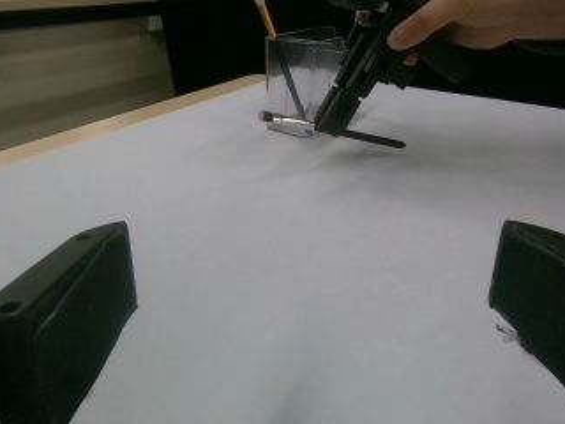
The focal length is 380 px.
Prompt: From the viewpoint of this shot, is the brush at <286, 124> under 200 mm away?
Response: Nope.

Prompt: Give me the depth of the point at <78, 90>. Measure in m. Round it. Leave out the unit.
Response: 1.50

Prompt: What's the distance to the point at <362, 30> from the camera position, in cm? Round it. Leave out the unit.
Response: 34

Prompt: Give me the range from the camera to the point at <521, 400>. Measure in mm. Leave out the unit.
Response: 172

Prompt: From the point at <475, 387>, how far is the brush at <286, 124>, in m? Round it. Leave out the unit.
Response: 0.33

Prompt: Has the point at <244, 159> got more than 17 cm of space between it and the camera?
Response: Yep.

